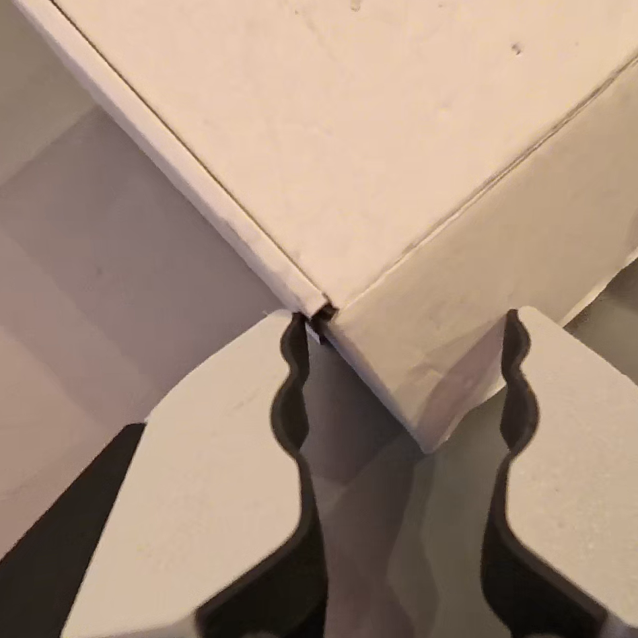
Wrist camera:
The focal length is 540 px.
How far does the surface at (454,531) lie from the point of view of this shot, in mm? 158 mm
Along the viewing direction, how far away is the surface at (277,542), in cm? 7.0 cm
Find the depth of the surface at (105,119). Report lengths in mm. 189 mm
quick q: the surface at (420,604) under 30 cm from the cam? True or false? true
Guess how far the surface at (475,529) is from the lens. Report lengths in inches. 6.2 in
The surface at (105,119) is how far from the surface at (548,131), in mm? 136 mm
